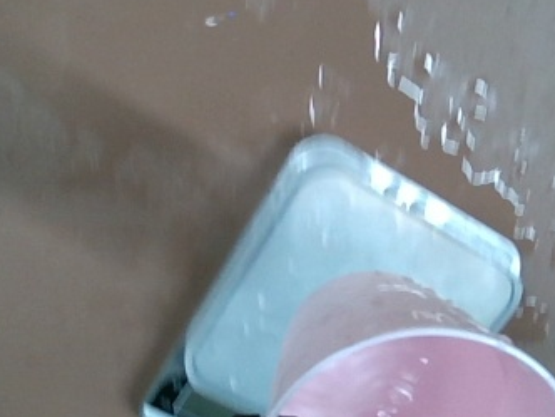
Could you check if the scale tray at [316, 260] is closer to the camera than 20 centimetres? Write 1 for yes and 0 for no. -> 0
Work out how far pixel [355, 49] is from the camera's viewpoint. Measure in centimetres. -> 33.4 centimetres
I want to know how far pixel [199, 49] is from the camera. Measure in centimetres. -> 33.2 centimetres
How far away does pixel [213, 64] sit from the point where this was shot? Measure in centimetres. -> 33.4 centimetres
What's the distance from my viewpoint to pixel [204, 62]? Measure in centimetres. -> 33.4 centimetres
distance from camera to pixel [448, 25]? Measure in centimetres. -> 33.3 centimetres
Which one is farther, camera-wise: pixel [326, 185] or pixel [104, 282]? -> pixel [104, 282]
